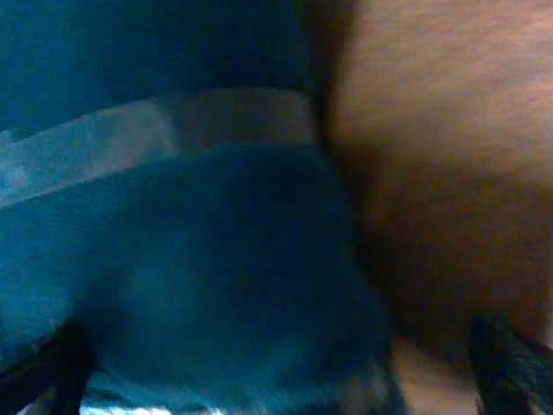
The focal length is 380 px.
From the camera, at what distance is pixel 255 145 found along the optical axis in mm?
79

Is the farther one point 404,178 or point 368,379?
point 404,178

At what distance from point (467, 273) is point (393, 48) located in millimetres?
64

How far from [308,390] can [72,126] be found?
74 millimetres

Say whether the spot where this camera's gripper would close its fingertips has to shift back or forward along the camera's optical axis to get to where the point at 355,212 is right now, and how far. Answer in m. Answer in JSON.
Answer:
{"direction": "forward", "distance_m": 0.020}

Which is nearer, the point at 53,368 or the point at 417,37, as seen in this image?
the point at 53,368

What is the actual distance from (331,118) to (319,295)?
0.058 m

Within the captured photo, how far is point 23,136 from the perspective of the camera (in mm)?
84

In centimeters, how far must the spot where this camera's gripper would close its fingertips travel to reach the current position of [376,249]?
4.4

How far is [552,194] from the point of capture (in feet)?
0.289

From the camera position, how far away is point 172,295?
0.254 ft

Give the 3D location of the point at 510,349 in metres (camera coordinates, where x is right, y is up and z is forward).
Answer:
(0.044, -0.027, 0.071)

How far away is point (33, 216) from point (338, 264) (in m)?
0.071

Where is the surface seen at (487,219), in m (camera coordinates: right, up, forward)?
(0.054, -0.003, 0.096)

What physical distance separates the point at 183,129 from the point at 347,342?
0.182ft

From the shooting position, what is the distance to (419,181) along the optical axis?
4.07 inches

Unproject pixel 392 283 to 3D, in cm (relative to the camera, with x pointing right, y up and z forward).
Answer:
(3.4, -2.2, 11.2)

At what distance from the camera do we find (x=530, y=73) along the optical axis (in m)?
0.087

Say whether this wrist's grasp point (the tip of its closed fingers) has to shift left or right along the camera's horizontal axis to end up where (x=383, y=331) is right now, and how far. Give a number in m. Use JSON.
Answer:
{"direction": "right", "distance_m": 0.027}

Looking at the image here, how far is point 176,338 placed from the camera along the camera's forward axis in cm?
7.9

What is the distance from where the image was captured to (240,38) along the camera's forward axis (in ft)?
0.258

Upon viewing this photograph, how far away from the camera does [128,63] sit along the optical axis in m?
0.074

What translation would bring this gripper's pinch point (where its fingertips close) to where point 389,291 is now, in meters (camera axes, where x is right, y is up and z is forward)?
(0.037, 0.009, 0.018)

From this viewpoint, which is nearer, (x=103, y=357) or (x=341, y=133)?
(x=103, y=357)

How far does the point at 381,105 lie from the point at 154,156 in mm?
65
